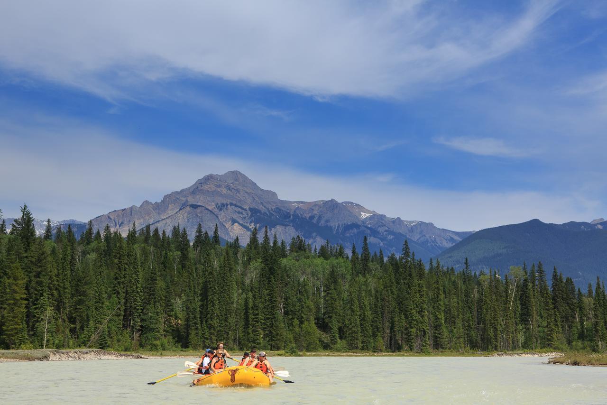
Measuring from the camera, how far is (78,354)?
7725 cm

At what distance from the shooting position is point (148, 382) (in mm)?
45250

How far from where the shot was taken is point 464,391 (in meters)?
39.4

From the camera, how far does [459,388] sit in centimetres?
4209

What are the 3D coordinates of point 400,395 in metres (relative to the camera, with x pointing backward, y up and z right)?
(-36.56, -13.18, 6.61)

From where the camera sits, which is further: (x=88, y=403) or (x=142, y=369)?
(x=142, y=369)

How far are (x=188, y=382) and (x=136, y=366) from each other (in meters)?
24.4

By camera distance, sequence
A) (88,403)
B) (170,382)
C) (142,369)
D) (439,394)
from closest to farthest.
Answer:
(88,403)
(439,394)
(170,382)
(142,369)

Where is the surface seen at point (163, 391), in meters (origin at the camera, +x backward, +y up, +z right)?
(-38.06, -13.42, -9.91)

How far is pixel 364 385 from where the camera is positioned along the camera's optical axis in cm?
4406

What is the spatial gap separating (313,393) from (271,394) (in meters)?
3.23

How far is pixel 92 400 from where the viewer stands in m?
31.8

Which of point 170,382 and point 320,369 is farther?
point 320,369

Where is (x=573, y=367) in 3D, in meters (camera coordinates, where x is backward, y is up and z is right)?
(-73.19, -22.56, 36.80)

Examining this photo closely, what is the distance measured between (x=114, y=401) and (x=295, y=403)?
10.7 m

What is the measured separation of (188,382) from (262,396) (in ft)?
41.9

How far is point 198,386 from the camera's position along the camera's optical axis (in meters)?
41.1

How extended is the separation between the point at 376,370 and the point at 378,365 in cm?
1403

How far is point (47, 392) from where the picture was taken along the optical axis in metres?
35.5

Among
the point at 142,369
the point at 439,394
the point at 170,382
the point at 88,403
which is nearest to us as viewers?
the point at 88,403

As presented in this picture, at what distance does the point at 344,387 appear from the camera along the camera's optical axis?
42.2m

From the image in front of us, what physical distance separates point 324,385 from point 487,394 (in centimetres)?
1286

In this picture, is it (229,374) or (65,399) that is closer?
(65,399)
